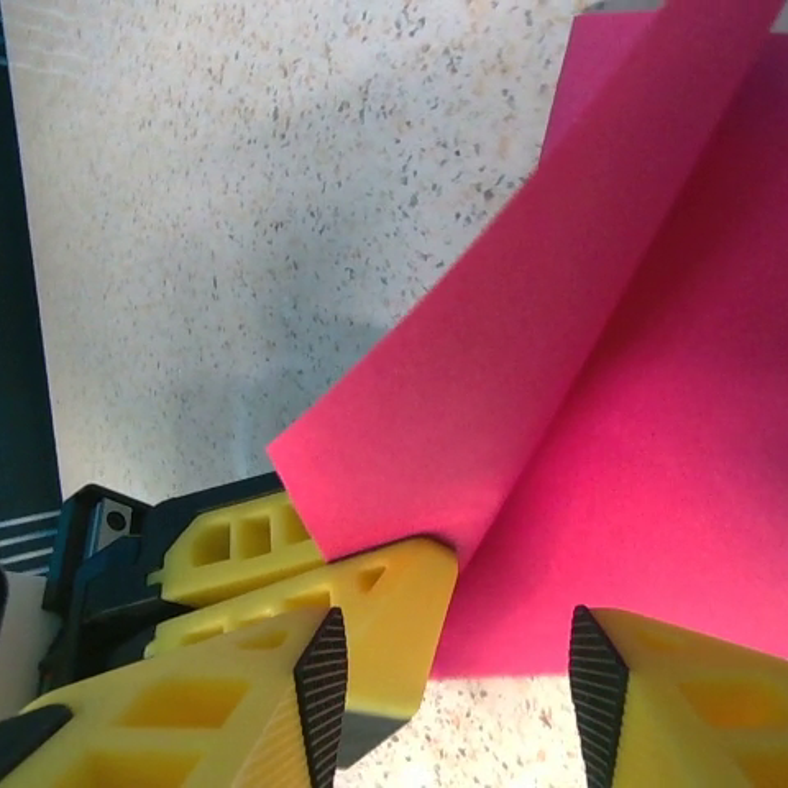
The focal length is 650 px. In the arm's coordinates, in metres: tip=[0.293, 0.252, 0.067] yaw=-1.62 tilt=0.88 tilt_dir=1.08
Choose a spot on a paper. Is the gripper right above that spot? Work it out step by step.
Paper: pixel (710, 363)
Spot straight below the gripper: (667, 541)
Offset right in the picture ≈ 0.009 m
Offset up in the picture ≈ 0.037 m
Picture right, in the arm's axes = (cos(yaw), sin(yaw)) = (cos(-1.62), sin(-1.62)) = (-0.049, -0.999)
Picture up, in the arm's axes = (-sin(yaw), cos(yaw)) = (0.999, -0.049)
Move = offset right · picture right + offset up · picture up = 0.009 · (-0.049, -0.999) + 0.037 · (0.999, -0.049) = (0.037, -0.011) m
Goal = tip + move = (0.293, 0.252) + (0.037, -0.011) = (0.330, 0.241) m
Length of the move = √(0.037² + (-0.011)²) = 0.039 m
Lined up (within 0.02 m)? 0.039 ≥ 0.02, so no
